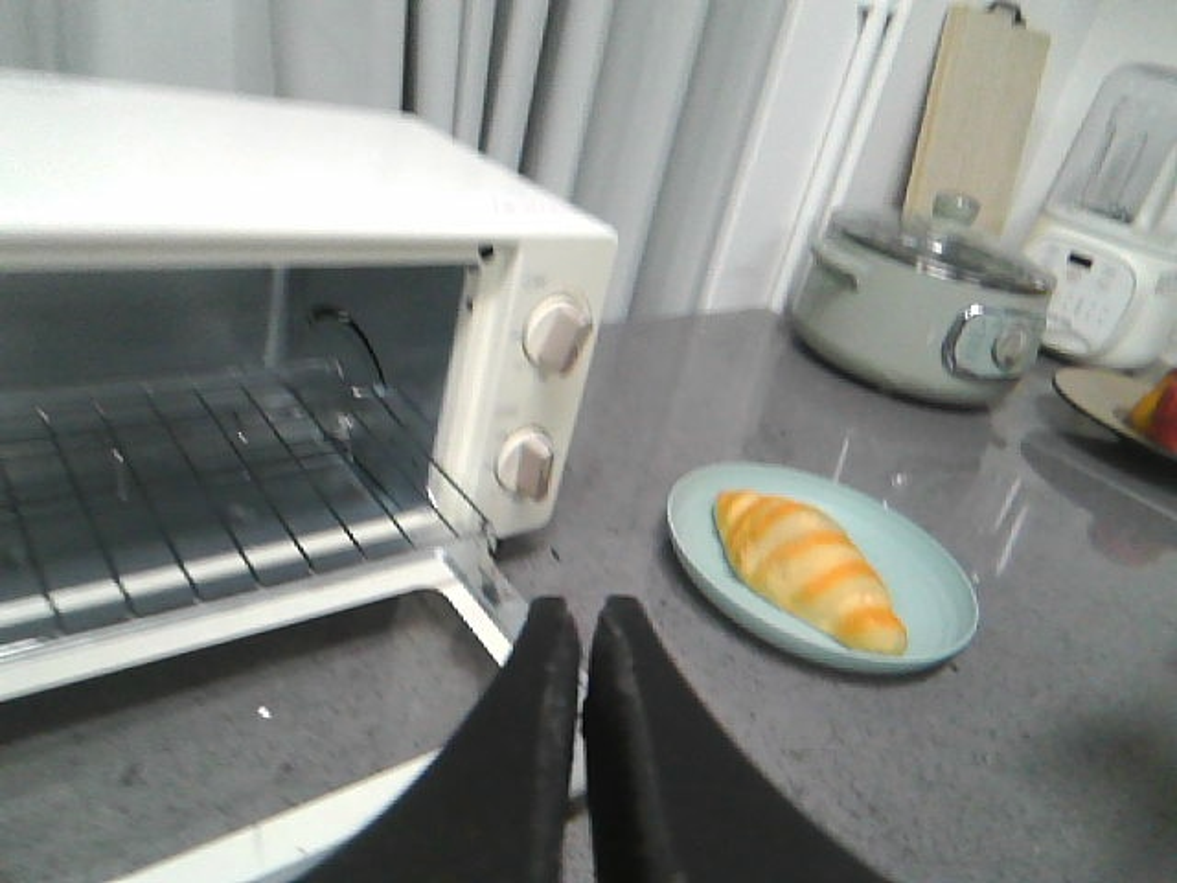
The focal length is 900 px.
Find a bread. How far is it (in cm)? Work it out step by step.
Location: (786, 547)
Edge pixels: (716, 506), (902, 622)
Size in the image = √((902 − 716)² + (622 − 506)²) = 219 px
Physical size ≈ 13.5 cm
Distance = focal length × physical size ÷ size in the image = 900 × 13.5 ÷ 219 = 55.5 cm
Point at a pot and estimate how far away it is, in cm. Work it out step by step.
Location: (913, 302)
Edge pixels: (814, 249), (1040, 337)
Size in the image = √((1040 − 814)² + (337 − 249)²) = 243 px
Physical size ≈ 22.8 cm
Distance = focal length × physical size ÷ size in the image = 900 × 22.8 ÷ 243 = 84.4 cm
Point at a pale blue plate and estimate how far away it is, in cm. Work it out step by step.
Location: (933, 596)
Edge pixels: (668, 509), (973, 632)
Size in the image = √((973 − 668)² + (632 − 509)²) = 329 px
Physical size ≈ 19.9 cm
Distance = focal length × physical size ÷ size in the image = 900 × 19.9 ÷ 329 = 54.4 cm
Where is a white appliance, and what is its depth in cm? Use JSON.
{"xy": [1106, 234], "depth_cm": 113.1}
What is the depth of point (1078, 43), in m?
1.218
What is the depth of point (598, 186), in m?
0.853
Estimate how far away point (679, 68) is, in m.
0.829
